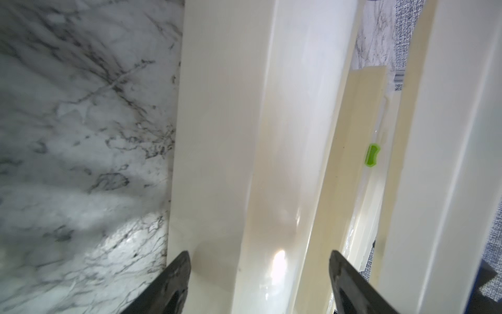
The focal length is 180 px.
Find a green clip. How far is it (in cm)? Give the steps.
Pixel: (371, 155)
Edges: (369, 166), (375, 143)
Span in the image = √((375 − 369)² + (166 − 143)²) = 24 px
Real span ≈ 2.1 cm
Distance from the camera = focal length × real span / span in the image = 180 × 2.1 / 24 = 15.8 cm
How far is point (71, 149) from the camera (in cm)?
7.3
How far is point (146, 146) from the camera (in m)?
0.09
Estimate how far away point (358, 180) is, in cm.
15.7
